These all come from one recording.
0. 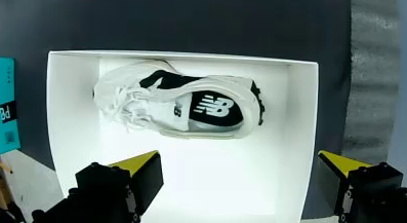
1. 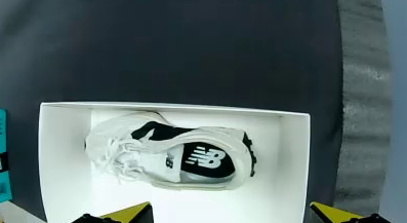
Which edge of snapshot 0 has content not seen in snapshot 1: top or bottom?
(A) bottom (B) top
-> (A)
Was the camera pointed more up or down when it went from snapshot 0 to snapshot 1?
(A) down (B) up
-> (B)
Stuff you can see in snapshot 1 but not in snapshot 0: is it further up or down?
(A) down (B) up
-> (B)
